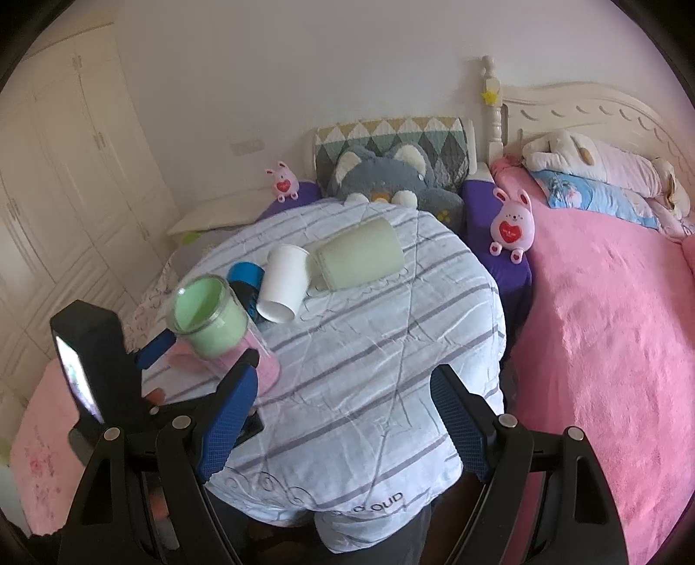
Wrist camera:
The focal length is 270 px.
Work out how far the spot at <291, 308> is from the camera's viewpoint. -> 322 mm
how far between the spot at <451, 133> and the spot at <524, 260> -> 659 mm
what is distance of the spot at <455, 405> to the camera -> 88 mm
